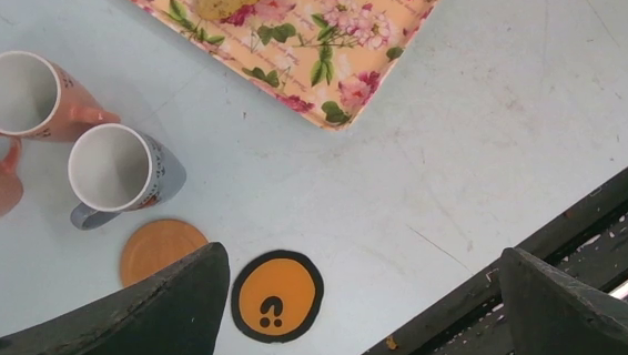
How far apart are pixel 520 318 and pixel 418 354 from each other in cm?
32.9

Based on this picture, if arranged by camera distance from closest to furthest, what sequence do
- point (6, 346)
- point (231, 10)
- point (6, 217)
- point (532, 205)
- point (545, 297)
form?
point (6, 346) < point (545, 297) < point (532, 205) < point (231, 10) < point (6, 217)

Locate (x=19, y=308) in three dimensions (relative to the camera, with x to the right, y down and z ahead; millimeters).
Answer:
(-282, 128, 485)

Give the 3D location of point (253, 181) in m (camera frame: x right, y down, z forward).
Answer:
(-0.055, 0.004, 0.461)

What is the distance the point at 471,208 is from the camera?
42.6 centimetres

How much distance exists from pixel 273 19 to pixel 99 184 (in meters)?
0.217

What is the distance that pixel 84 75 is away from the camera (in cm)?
49.9

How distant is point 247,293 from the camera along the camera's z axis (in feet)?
1.476

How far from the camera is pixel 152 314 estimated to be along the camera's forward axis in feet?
0.333

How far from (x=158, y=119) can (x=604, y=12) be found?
0.436m

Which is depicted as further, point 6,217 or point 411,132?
point 6,217

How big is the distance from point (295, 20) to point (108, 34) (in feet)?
0.615

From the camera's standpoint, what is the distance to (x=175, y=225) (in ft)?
1.522

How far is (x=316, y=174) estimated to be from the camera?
1.484ft

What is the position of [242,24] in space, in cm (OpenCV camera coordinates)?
(-6.6, -14.5, 47.4)

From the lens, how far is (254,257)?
0.454 m

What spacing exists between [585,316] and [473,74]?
1.270 feet

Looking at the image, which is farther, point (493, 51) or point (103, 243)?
point (103, 243)

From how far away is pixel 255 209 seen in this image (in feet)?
1.503

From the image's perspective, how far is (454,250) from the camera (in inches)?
16.72

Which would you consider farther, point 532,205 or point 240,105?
point 240,105

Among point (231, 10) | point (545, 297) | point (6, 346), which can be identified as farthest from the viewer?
point (231, 10)

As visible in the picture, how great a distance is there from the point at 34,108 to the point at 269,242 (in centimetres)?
23.4
